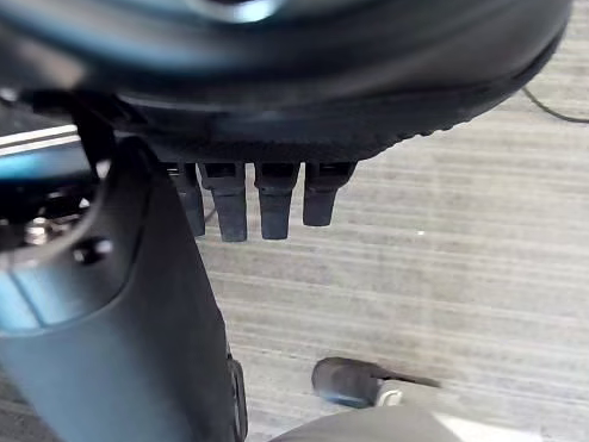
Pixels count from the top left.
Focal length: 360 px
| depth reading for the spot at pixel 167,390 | 6.2 centimeters |
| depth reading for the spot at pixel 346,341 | 61.8 centimeters |
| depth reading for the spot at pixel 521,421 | 57.0 centimeters |
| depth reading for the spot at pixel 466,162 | 63.6 centimeters |
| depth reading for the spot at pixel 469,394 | 58.4 centimeters |
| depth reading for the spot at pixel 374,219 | 64.1 centimeters |
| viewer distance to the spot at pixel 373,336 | 61.4 centimeters |
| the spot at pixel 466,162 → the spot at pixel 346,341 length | 36.3 centimeters |
